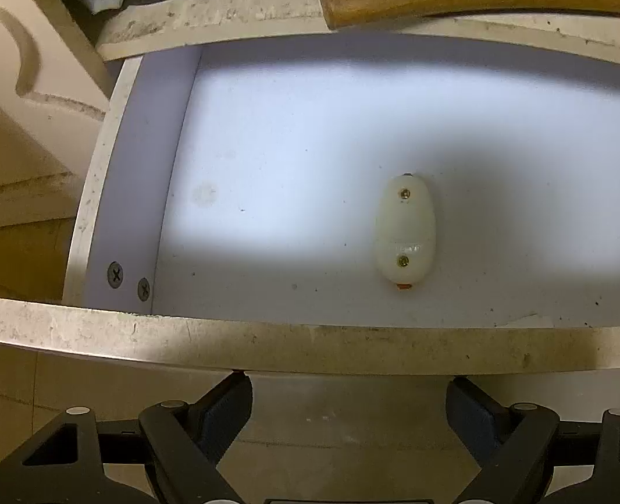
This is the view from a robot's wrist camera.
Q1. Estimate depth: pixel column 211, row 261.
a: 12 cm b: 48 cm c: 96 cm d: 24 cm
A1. d

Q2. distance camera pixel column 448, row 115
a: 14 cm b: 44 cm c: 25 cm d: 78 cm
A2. c

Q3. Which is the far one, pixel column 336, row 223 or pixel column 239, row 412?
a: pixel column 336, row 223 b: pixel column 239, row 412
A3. a

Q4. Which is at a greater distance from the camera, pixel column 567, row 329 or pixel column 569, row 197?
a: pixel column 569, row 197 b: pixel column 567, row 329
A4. a

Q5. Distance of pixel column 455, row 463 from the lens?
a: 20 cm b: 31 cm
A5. a

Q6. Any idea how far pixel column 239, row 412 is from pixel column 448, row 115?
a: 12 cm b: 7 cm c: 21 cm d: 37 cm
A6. c

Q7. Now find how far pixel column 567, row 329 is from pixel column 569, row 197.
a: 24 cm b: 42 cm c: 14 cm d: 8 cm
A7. c

